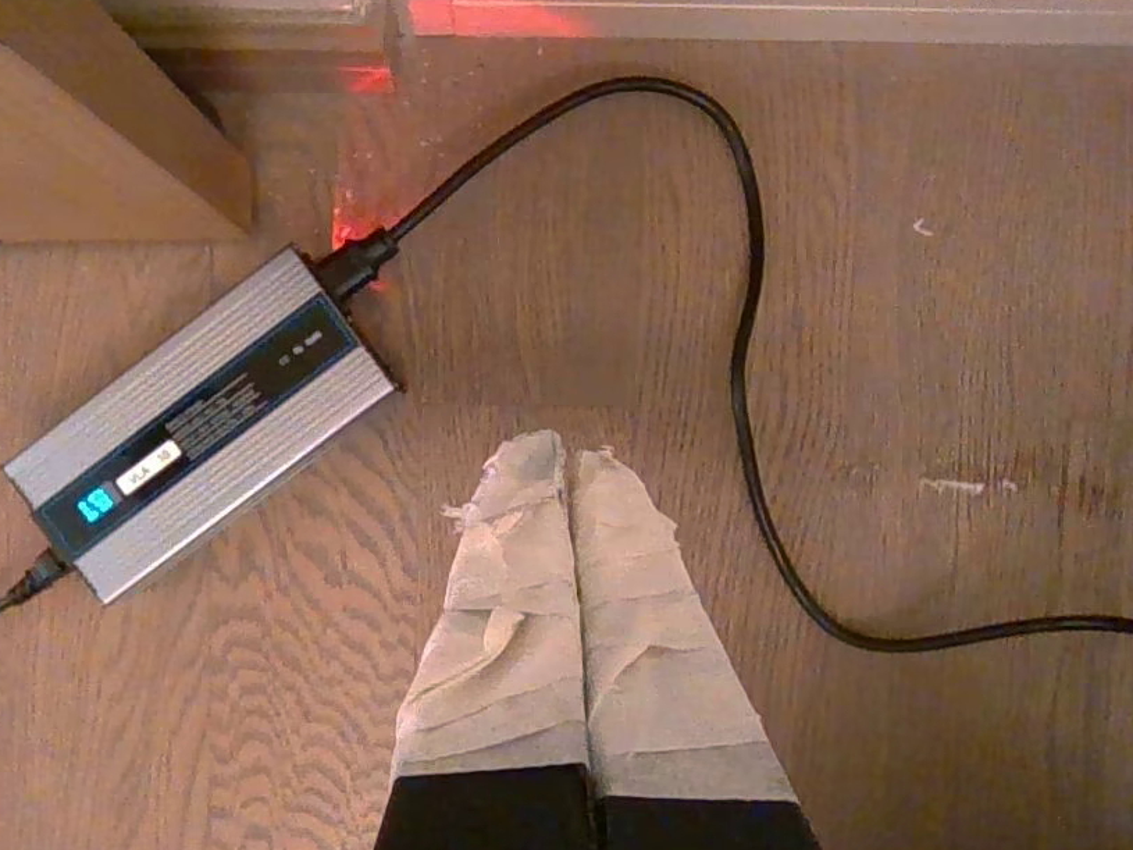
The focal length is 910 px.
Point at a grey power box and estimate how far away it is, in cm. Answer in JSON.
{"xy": [230, 405], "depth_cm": 50.8}
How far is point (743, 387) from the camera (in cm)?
53.9
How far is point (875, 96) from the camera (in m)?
0.534
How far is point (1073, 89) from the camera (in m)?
0.530
